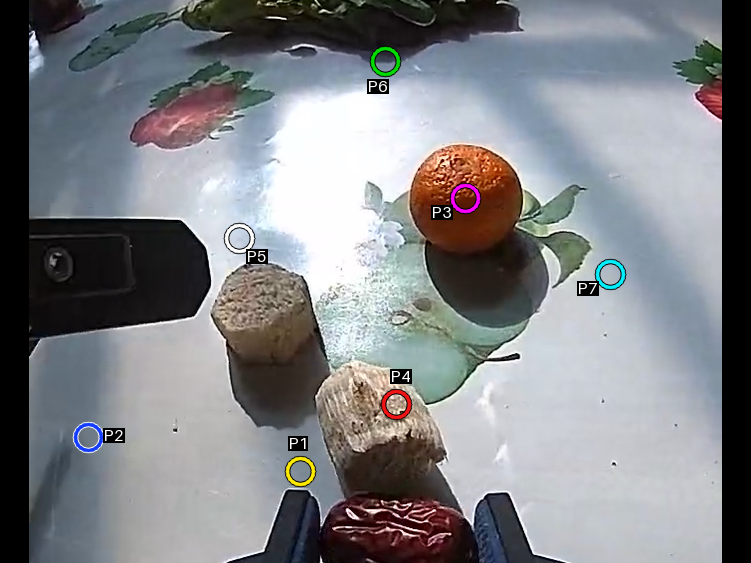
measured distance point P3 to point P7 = 1.8 inches
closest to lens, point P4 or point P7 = Point P4
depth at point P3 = 6.5 inches
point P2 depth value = 6.2 inches
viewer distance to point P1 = 5.5 inches
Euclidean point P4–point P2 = 3.8 inches
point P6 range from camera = 11.1 inches
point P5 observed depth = 8.0 inches
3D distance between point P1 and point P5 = 3.6 inches
